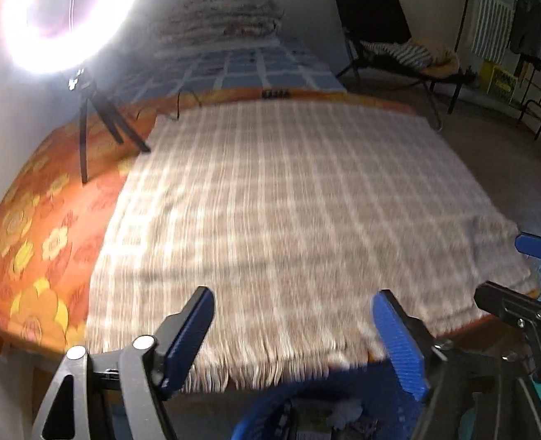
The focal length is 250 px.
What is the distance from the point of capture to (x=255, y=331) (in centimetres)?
22.1

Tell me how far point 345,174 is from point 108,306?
1.179 ft

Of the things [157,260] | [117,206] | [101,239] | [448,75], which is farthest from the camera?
[448,75]

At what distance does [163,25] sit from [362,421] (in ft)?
5.195

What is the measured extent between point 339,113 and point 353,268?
0.374 meters

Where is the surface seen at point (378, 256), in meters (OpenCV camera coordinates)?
(0.123, 0.042, 0.271)

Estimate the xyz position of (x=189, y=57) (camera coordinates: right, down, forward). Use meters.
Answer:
(-0.409, -0.784, 1.012)

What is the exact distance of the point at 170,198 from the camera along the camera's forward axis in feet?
1.080

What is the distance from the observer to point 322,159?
1.265ft

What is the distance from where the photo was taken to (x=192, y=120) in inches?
18.64

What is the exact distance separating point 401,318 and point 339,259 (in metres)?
0.188

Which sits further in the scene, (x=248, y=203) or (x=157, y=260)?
(x=248, y=203)

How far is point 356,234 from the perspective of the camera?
0.957ft

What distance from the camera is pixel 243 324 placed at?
226 millimetres

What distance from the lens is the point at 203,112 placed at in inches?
19.24

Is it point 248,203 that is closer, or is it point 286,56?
point 248,203

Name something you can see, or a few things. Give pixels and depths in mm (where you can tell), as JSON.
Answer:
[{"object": "orange floral sheet", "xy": [38, 229]}, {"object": "fringed checked blanket", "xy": [290, 212], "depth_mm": 313}, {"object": "blue perforated basket", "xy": [257, 431]}, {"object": "black chair", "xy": [375, 15], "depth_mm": 1123}, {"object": "tripod", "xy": [86, 96]}]

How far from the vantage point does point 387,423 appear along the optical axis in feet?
0.884
